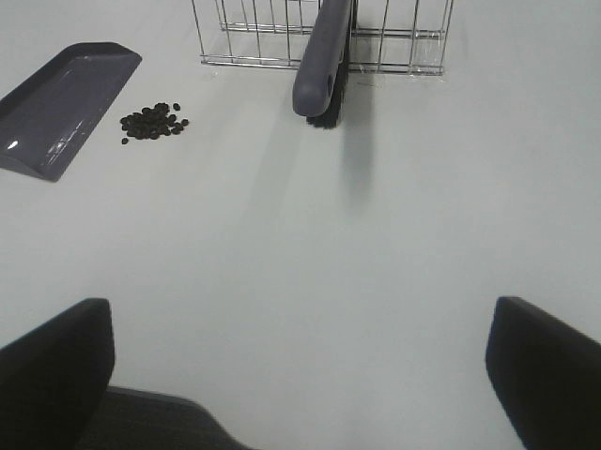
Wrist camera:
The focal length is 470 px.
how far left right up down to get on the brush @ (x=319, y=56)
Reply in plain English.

Lining up the fingers on the brush @ (x=319, y=56) means moving them 20 millimetres right and 53 millimetres up.

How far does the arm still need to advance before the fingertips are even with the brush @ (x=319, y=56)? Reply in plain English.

The gripper's remaining advance to be level with the brush @ (x=319, y=56) is 266 millimetres.

